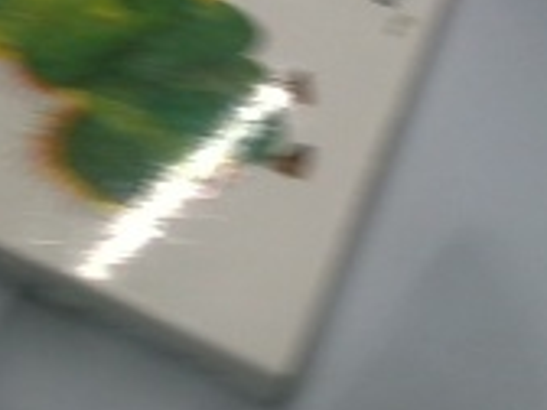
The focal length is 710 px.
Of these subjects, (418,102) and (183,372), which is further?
(418,102)

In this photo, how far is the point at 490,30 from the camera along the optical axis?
0.499 ft

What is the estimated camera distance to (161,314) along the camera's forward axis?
0.11 meters

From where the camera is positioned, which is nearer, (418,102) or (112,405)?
(112,405)

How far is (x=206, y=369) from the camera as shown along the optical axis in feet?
0.36

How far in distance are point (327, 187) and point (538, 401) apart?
0.05m

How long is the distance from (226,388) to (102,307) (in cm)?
2.3

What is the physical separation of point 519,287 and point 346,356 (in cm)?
3.5

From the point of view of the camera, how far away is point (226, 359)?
0.350 feet

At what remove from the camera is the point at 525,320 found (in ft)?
0.40

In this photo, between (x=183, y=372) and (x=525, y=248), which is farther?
(x=525, y=248)

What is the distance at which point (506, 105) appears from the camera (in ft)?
0.47

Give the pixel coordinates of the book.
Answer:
[92, 95]

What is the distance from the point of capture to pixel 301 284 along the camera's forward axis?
0.370ft

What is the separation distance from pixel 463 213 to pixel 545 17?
55mm

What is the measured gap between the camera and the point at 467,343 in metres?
0.12

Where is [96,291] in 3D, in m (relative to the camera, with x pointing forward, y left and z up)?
(0.107, 0.027, -0.013)

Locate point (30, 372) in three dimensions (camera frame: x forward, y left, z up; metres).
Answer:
(0.104, 0.037, -0.025)
